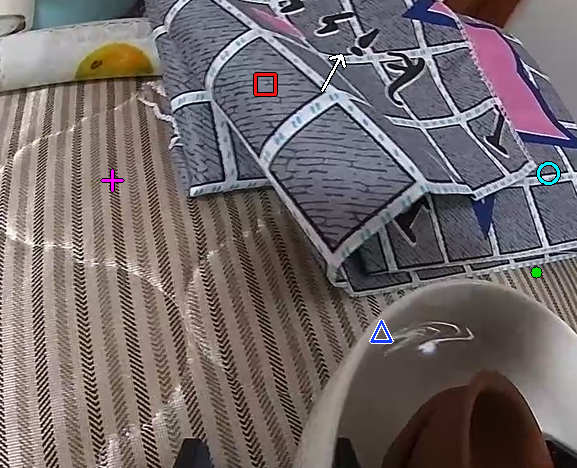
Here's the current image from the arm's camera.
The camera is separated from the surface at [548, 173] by 24.0 centimeters.
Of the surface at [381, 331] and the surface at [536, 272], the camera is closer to the surface at [381, 331].
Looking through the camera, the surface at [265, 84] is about 14.8 centimeters away.
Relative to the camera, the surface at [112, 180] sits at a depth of 17.9 centimeters.
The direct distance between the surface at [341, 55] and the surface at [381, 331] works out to 15.2 centimeters.
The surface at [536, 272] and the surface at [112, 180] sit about 22.8 centimeters from each other.
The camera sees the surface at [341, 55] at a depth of 20.5 centimeters.
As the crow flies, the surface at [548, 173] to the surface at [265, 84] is 18.7 centimeters.
